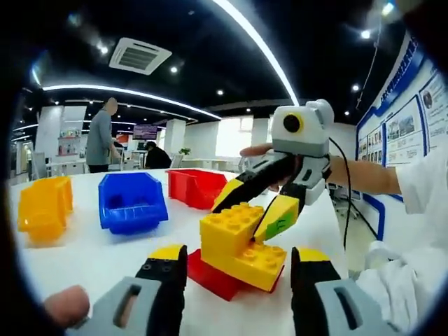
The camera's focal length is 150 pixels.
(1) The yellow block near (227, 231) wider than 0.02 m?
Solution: yes
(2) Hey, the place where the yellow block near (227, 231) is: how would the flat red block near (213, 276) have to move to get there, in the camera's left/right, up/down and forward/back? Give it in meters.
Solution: 0.014 right, 0.055 up, 0.020 back
